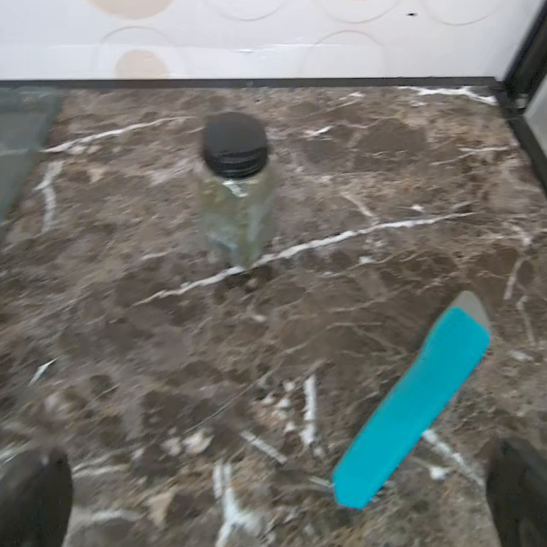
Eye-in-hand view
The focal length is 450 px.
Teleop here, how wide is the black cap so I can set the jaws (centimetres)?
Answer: 3.9 cm or so.
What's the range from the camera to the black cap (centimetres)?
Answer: The black cap sits about 26.7 cm away.
